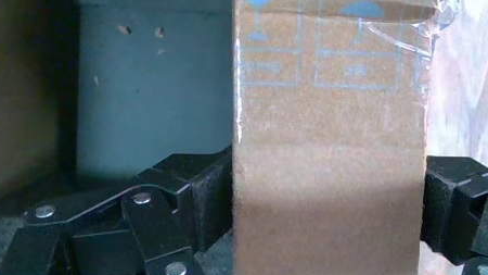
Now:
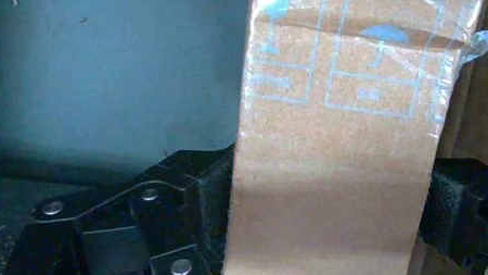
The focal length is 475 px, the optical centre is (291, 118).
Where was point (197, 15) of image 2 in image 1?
[203, 85]
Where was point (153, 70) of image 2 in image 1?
[178, 119]
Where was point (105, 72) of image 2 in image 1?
[150, 122]
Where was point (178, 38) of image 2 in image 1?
[192, 99]
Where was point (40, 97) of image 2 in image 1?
[111, 140]
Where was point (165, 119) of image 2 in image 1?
[186, 148]
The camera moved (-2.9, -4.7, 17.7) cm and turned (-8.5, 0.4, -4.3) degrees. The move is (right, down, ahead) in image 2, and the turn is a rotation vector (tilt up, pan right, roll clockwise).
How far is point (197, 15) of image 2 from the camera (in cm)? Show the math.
In image 1: (203, 85)
Lens distortion: small
Without the rotation = (203, 85) rotated by (8.5, -0.4, 4.3) degrees = (203, 6)
Disparity in y = 6 − 15 = -9 px, too small to triangulate
Depth ≈ 26.3 cm
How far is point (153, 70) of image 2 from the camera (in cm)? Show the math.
In image 1: (178, 119)
Lens distortion: small
Without the rotation = (178, 119) rotated by (8.5, -0.4, 4.3) degrees = (176, 39)
Disparity in y = 39 − 70 = -31 px
Pixels from centre = 39 − 118 = -79 px
Depth = (focal length × move down − pixels from centre × move ahead) / disparity = (475 × (-4.7) − (-79) × 17.7) / (-31) = (-2232.5 − (-1398.3)) / (-31) = -834.2 / (-31) = 26.9 cm
